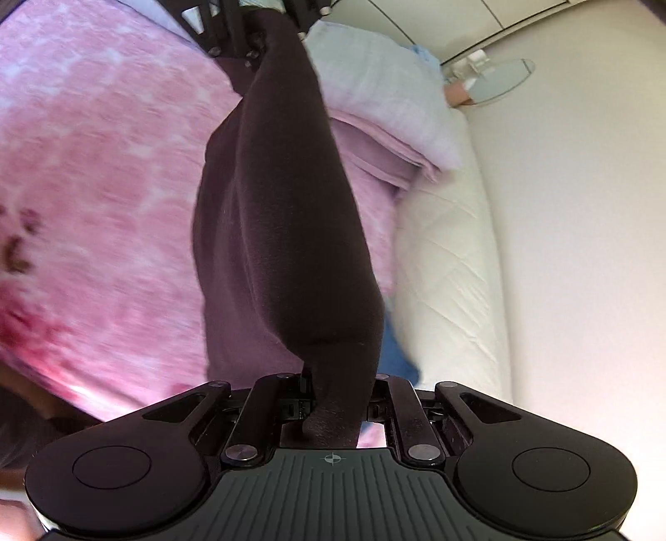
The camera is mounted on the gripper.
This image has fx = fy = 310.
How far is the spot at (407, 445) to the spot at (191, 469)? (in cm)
approx. 4.6 cm
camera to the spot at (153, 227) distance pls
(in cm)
approx. 46.1 cm
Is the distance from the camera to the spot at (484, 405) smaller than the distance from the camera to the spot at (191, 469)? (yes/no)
no
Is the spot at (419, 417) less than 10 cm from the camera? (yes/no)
yes
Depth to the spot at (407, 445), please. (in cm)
approx. 6.1 cm
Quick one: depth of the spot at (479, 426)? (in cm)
approx. 6.3 cm
